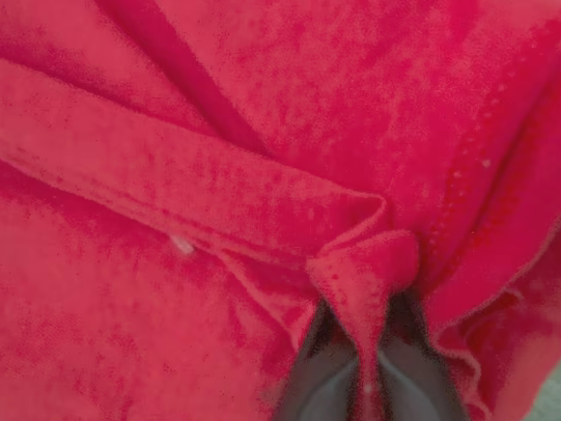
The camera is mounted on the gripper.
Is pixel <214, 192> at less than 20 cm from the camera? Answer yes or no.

Yes

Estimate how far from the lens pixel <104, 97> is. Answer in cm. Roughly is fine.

Roughly 11 cm from the viewpoint.

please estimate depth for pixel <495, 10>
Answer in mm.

I'd estimate 84 mm.

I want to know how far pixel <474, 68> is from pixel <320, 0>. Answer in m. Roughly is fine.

~0.03 m

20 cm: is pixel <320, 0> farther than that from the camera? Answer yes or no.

No

